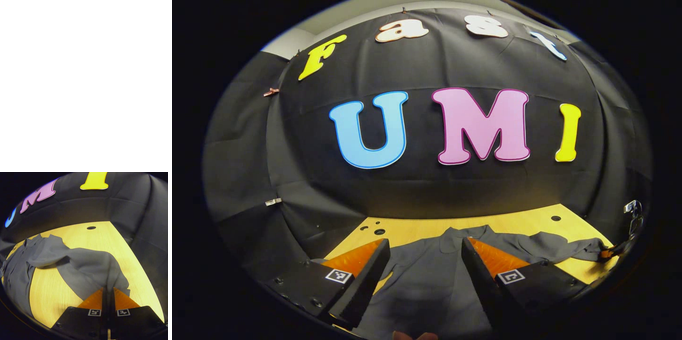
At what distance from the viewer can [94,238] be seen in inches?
12.41

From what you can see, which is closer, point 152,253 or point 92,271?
point 92,271

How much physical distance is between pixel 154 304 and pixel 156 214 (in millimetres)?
500

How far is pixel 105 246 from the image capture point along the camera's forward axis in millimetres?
257

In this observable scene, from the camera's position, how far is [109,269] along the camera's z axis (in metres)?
0.166

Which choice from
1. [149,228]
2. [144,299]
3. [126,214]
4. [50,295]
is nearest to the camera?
[144,299]

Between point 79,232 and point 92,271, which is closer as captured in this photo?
point 92,271

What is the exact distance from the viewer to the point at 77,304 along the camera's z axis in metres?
0.125

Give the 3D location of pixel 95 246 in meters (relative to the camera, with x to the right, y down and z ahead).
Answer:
(0.041, -0.039, 0.267)

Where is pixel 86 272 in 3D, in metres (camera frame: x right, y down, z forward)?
(0.004, 0.045, 0.180)

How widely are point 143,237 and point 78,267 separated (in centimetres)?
45.8

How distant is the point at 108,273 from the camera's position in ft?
0.527

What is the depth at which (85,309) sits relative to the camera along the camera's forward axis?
67 millimetres

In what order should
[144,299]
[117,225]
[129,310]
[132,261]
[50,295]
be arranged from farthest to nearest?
[117,225], [132,261], [50,295], [144,299], [129,310]

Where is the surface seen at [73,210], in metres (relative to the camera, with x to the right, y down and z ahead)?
(-0.097, -0.344, 0.423)

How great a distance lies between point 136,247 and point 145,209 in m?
0.336

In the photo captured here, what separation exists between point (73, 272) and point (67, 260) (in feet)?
0.158

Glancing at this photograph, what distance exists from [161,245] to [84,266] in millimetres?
454

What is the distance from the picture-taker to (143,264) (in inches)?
16.13

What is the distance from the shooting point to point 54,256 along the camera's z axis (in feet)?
0.763

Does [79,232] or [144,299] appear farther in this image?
[79,232]

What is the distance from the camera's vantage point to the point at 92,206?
396 millimetres

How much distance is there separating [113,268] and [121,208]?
0.476 metres
